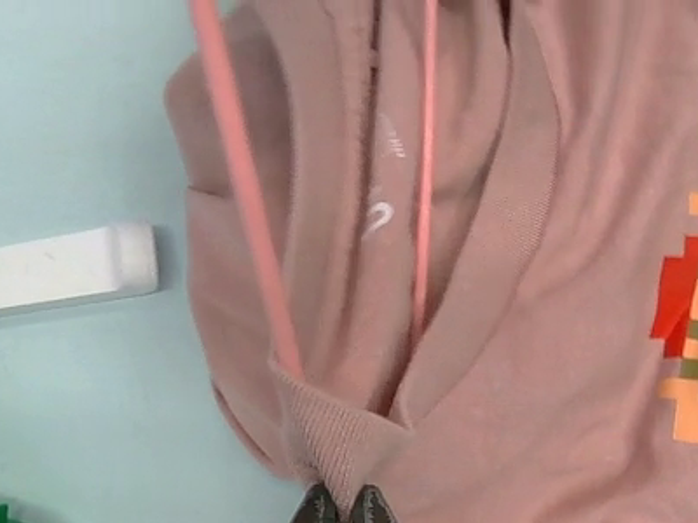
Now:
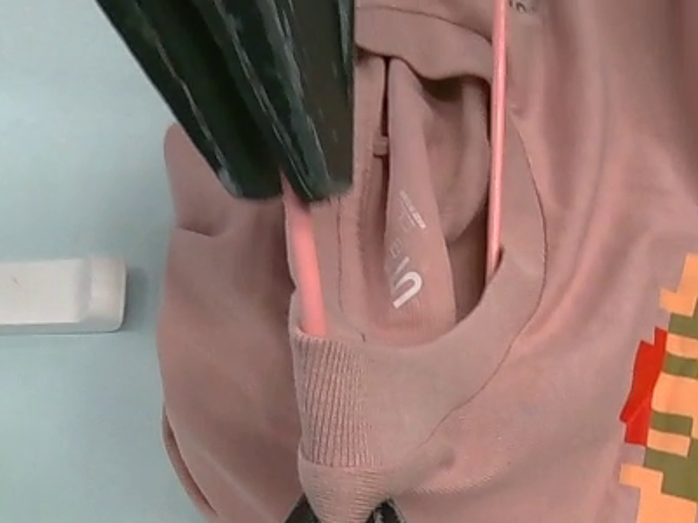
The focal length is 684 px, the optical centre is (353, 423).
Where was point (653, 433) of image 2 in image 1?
[690, 343]
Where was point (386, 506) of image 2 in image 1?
on the gripper
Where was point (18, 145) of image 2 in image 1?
[27, 114]
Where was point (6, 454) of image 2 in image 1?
[73, 422]
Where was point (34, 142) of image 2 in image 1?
[41, 108]
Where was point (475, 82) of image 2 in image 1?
out of view
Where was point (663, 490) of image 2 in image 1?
out of view
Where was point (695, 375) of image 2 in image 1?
out of view
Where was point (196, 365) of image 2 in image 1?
[230, 328]
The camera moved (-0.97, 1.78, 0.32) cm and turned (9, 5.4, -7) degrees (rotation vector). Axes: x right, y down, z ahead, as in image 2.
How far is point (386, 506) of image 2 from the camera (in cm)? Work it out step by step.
Same point in image 1: it moves with the camera, so can't triangulate
Depth ~ 12.8 cm
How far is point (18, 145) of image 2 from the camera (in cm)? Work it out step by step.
Same point in image 1: (27, 114)
Lens distortion: small
Without the rotation = (27, 114) rotated by (-9, -5.4, 7) degrees = (1, 185)
Disparity in y = 185 - 145 = 40 px
Pixels from centre = 185 - 423 = -238 px
Depth = (focal length * move down - pixels from centre * move ahead) / disparity = (684 * 1.78 - (-238) * 0.32) / 40 = (1217.52 - (-76.16)) / 40 = 1293.68 / 40 = 32.3 cm
